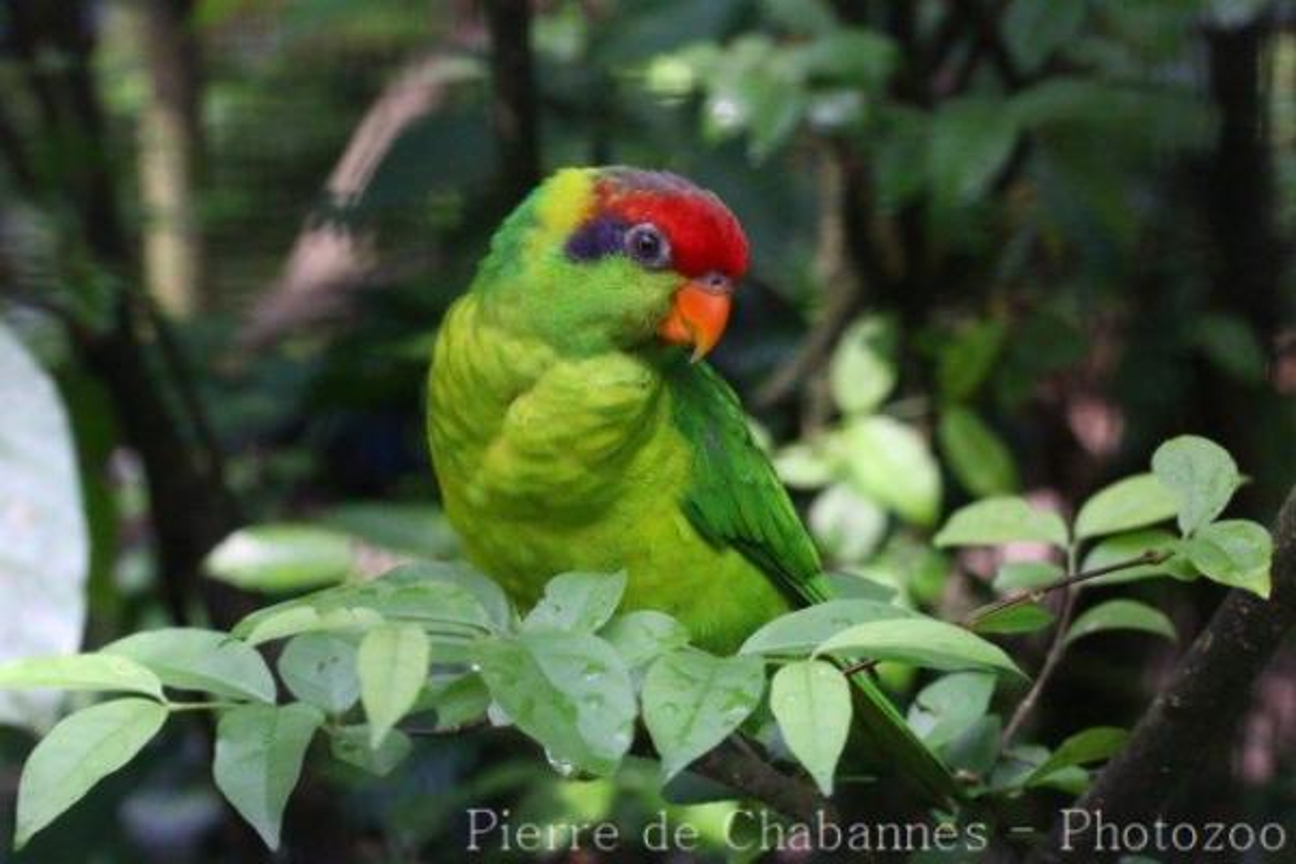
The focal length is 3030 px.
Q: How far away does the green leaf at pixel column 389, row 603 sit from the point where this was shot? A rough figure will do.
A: Looking through the camera, the green leaf at pixel column 389, row 603 is about 58 centimetres away.
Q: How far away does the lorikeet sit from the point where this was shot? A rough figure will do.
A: Looking through the camera, the lorikeet is about 77 centimetres away.
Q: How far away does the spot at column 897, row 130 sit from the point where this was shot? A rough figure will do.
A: Looking through the camera, the spot at column 897, row 130 is about 94 centimetres away.
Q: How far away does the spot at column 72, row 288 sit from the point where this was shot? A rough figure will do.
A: Looking through the camera, the spot at column 72, row 288 is about 92 centimetres away.
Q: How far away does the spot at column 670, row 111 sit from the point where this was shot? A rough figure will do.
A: Looking through the camera, the spot at column 670, row 111 is about 103 centimetres away.
